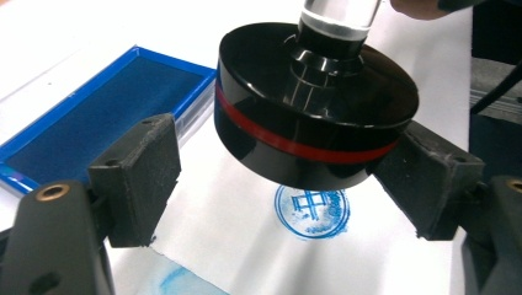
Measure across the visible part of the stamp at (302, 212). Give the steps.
Actual size ≈ 3.9 cm
Endpoints: (276, 210), (349, 216)
Size in pixels = √((349 − 276)² + (216 − 210)²) = 73 px
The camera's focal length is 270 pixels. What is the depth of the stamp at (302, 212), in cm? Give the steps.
Distance from the camera = focal length × actual size / size in pixels = 270 × 3.9 / 73 = 14.4 cm
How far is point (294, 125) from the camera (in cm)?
6.5
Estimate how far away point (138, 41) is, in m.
0.259
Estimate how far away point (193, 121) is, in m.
0.189
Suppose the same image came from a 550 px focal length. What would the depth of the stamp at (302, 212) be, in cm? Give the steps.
Distance from the camera = focal length × actual size / size in pixels = 550 × 3.9 / 73 = 29.4 cm
